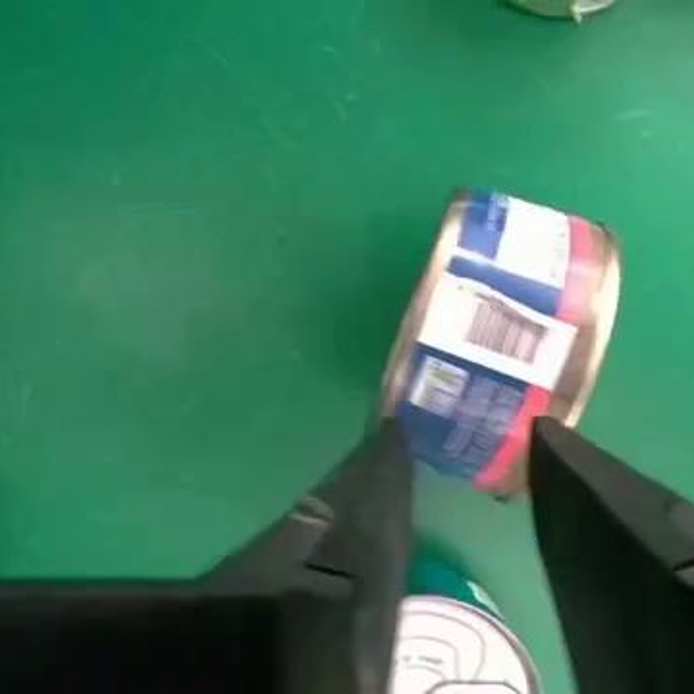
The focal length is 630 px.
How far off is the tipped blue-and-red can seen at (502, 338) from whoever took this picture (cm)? Somewhere near 11.9 centimetres.
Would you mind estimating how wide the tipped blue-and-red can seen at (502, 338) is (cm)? I'd estimate 3.9 centimetres.
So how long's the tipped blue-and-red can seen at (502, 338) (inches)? 2.3 inches end to end.
